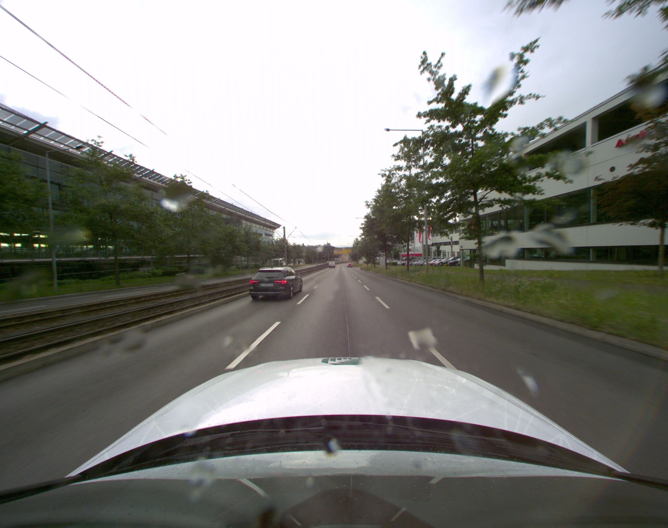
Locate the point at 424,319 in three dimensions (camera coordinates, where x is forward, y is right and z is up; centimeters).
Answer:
(665, 228, -150)

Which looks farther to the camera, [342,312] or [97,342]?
[342,312]

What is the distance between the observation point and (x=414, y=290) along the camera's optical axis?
13.7 m

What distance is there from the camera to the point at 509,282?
942 centimetres

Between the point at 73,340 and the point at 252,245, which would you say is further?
the point at 252,245

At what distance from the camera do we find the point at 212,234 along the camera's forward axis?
4040 cm

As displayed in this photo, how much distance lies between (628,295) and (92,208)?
34.1m

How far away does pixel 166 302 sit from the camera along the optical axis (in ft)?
37.0

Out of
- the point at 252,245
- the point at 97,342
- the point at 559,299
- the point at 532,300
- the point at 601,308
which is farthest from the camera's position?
the point at 252,245

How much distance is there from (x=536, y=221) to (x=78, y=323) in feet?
142

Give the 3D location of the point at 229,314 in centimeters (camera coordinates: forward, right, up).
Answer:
(780, -340, -159)

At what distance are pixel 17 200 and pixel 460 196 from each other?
25611 mm

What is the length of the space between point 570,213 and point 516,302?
3902 centimetres

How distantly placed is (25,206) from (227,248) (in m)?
32.0

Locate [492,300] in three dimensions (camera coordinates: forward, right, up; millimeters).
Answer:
(8549, 5253, -1272)

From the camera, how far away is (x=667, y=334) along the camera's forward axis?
13.2ft

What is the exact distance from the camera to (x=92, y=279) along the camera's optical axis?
3029 cm

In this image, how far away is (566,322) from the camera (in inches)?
218

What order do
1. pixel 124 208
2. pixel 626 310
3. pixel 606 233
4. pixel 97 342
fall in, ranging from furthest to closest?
1. pixel 124 208
2. pixel 606 233
3. pixel 626 310
4. pixel 97 342

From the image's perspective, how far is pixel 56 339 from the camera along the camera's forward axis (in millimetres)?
5844

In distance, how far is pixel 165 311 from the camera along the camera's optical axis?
8418 millimetres

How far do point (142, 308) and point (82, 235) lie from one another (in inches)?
729

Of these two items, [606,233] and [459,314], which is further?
[606,233]
